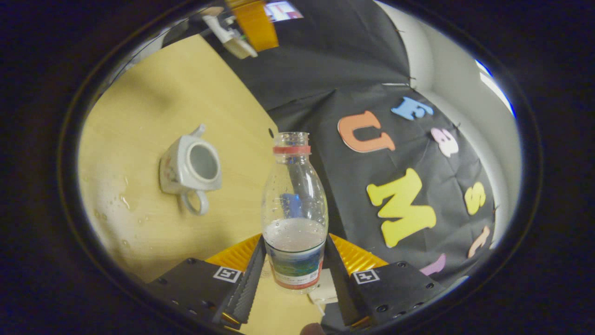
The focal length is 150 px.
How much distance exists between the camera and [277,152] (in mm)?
105

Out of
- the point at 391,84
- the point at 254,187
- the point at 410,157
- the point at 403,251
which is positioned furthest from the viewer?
the point at 391,84

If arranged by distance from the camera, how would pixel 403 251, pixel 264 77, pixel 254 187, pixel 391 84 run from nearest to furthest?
pixel 254 187, pixel 403 251, pixel 264 77, pixel 391 84

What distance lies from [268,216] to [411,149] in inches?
36.26

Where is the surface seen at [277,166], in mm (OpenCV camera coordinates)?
(-15, -4, 107)

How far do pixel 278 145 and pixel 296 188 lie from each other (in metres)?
0.037

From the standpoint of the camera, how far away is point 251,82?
774 mm

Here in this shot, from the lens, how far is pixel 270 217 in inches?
3.99

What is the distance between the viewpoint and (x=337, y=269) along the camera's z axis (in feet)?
0.262

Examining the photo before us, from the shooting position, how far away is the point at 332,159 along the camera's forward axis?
2.449 ft

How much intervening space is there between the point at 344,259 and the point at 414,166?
0.821m

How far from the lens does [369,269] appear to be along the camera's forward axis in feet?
0.203

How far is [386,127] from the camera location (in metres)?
0.791

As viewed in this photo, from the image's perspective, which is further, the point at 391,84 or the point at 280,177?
the point at 391,84

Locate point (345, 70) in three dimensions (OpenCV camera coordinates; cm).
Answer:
(34.5, -85.6, 82.3)

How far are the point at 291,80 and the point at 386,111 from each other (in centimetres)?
71.1

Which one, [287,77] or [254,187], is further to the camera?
[287,77]

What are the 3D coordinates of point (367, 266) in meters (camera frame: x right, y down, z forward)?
(0.044, 0.070, 0.069)

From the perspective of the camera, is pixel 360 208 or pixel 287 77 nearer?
pixel 360 208

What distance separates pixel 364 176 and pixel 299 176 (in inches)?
25.54

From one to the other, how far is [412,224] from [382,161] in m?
0.399

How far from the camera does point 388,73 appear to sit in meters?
0.889

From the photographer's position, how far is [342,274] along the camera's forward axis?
0.067 m
